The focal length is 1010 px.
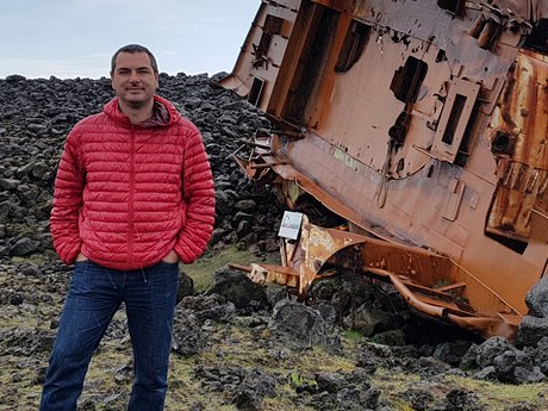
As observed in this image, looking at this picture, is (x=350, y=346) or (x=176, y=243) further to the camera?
(x=350, y=346)

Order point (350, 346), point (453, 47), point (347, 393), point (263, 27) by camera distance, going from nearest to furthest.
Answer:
1. point (347, 393)
2. point (350, 346)
3. point (453, 47)
4. point (263, 27)

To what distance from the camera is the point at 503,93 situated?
717 centimetres

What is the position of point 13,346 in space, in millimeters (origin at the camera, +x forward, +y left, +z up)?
(5773, 1420, -767)

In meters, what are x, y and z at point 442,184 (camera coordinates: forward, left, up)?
(7.61, -1.29, 0.16)

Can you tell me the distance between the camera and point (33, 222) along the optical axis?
36.2ft

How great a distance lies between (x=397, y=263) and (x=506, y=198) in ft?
3.01

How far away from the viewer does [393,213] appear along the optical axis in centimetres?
811

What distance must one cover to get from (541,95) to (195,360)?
332 cm

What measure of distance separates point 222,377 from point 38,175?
7.38 m

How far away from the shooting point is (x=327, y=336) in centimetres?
618

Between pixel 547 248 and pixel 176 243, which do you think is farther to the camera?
pixel 547 248

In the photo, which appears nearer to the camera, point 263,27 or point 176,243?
point 176,243

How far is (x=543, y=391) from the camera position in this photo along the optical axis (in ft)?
17.5

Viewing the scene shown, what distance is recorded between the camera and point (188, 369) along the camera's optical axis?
17.8 feet

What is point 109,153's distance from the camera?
3800mm

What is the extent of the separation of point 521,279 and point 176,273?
3.76 metres

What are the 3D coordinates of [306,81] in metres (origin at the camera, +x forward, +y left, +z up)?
(10.09, -0.33, 1.25)

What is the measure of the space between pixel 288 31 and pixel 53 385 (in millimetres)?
6854

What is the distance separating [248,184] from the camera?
1218 centimetres

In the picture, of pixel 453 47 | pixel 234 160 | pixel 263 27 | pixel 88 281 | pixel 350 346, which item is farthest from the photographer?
pixel 234 160

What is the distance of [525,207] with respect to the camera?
7147mm

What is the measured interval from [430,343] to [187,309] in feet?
5.57
